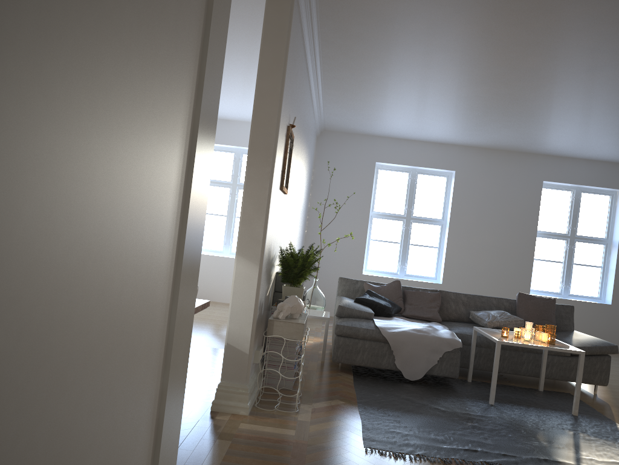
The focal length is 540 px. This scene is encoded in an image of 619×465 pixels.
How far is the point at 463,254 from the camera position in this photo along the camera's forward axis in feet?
26.5

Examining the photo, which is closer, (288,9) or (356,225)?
(288,9)

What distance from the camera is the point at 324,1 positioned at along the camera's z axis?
3.78 metres

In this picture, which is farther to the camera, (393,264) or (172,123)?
(393,264)

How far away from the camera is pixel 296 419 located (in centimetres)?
329

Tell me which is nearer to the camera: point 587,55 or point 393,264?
point 587,55

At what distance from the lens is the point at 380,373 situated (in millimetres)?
4774

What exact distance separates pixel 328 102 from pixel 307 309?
2.61 meters

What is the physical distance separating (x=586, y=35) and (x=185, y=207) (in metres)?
3.82

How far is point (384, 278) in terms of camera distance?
26.6 ft

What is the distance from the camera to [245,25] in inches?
173

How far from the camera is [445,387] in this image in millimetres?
4543

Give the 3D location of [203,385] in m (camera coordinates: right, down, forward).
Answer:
(-0.74, 1.02, 3.76)

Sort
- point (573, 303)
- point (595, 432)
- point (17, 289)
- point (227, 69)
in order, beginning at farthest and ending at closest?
point (573, 303), point (227, 69), point (595, 432), point (17, 289)

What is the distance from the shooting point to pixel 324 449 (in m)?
2.87

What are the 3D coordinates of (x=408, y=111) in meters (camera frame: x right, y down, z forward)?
(1.20, -1.56, 6.45)

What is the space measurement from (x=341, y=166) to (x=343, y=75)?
9.27 feet

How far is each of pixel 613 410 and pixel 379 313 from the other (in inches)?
82.9

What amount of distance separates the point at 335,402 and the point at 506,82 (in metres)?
3.34

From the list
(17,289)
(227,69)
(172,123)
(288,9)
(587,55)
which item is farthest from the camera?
(227,69)

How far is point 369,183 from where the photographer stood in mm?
8131

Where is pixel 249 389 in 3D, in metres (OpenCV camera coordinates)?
(-0.37, 0.93, 3.35)

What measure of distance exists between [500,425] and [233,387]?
1851 millimetres
